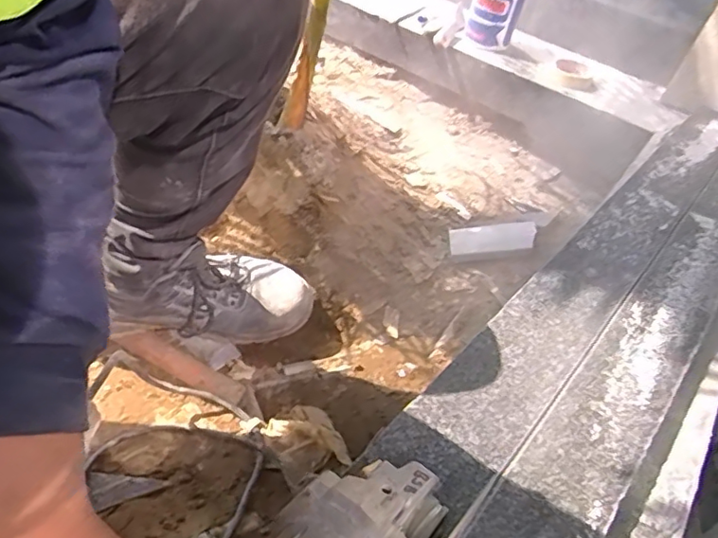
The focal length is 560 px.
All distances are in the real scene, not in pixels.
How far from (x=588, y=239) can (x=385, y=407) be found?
0.33m

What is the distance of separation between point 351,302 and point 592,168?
1.955 ft

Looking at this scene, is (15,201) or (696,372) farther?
(696,372)

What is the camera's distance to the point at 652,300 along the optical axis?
2.058ft

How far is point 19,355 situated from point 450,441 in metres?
0.33

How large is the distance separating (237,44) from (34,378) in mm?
218

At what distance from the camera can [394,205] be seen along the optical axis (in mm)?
1002

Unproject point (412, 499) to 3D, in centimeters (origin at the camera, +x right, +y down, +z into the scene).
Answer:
(3.2, 13.9, 33.8)

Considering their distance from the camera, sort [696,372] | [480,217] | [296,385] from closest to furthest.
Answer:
[696,372], [296,385], [480,217]

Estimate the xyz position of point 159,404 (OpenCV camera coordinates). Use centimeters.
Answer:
(-23.8, 16.2, 66.8)

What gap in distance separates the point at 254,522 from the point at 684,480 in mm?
419

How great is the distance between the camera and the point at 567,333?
0.56 m

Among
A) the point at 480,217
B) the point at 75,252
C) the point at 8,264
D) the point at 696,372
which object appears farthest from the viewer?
the point at 480,217

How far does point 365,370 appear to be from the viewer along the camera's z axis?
2.457 feet

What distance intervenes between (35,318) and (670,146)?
3.195ft

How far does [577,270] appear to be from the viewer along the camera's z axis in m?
0.64

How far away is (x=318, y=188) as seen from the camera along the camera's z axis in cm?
82.5

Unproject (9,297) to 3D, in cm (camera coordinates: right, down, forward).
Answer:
(-14.4, 1.2, 23.2)

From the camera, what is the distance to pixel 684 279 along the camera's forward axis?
660 mm

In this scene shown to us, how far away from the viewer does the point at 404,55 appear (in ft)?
4.18

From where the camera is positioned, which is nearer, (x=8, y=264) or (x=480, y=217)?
(x=8, y=264)

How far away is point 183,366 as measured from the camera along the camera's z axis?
69.1 cm

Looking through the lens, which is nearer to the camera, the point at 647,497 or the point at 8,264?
the point at 8,264
